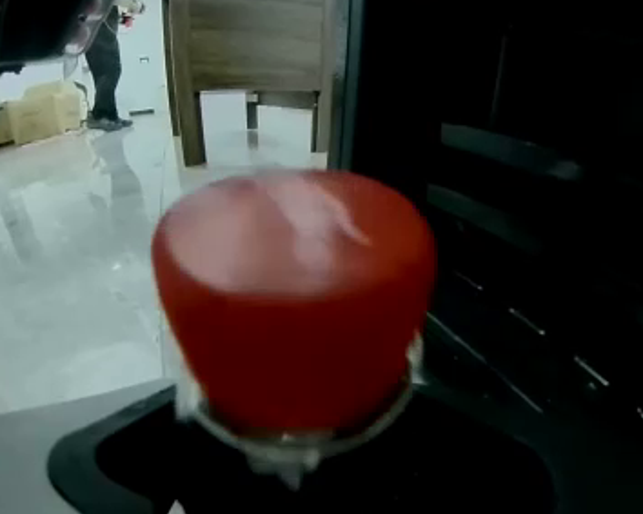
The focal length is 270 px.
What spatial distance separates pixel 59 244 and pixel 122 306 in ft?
0.815

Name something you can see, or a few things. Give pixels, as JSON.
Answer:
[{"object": "soda bottle", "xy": [291, 287]}]

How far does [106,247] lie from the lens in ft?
1.152

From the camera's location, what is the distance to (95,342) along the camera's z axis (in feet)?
0.711

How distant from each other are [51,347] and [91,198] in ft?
1.536

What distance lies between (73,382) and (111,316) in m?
0.084

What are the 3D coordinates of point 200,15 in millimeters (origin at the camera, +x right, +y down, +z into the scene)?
(-286, -597, 500)

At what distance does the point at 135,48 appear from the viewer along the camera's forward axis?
3610 mm

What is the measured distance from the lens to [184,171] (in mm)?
667

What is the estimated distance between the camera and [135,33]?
3.460 m

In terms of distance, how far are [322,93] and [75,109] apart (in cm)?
344.8

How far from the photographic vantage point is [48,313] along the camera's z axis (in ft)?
0.760

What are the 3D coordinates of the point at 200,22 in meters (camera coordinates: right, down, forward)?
(-0.288, -0.581, 0.511)

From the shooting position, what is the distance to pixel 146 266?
32.5cm

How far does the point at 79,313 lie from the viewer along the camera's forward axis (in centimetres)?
24.2
